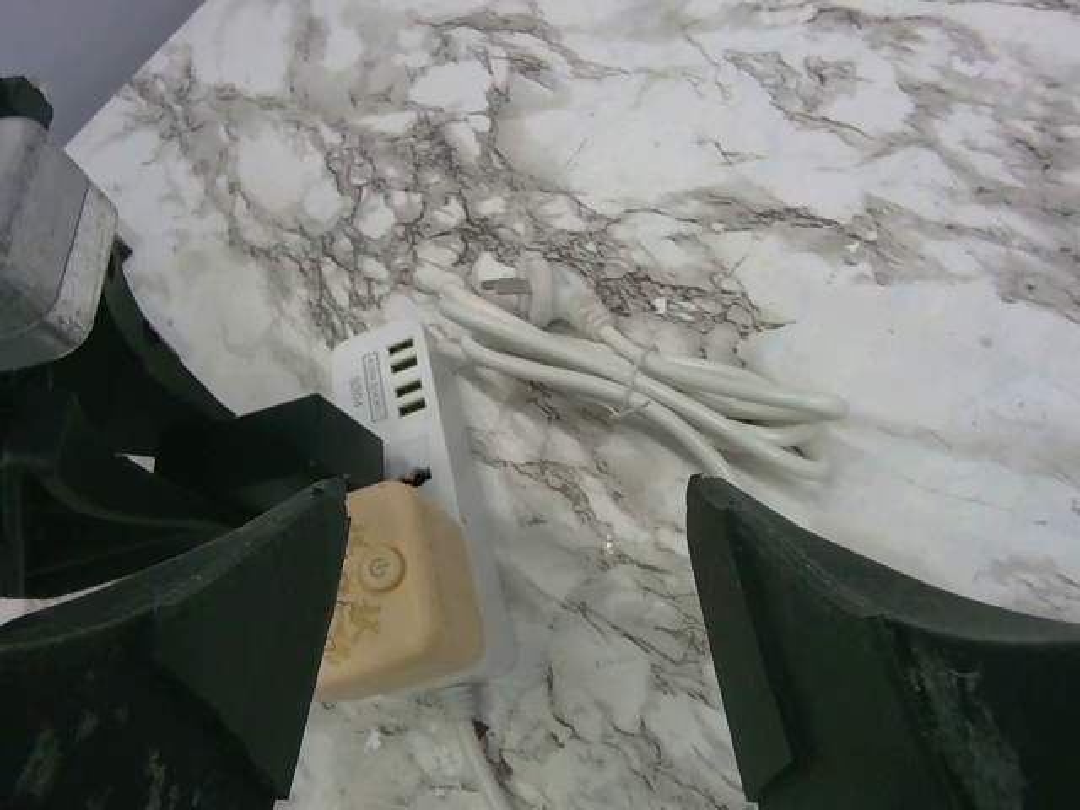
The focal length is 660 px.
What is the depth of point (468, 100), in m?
0.387
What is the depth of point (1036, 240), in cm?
26.7
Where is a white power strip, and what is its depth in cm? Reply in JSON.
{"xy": [395, 387], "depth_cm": 29.2}
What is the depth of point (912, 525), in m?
0.243
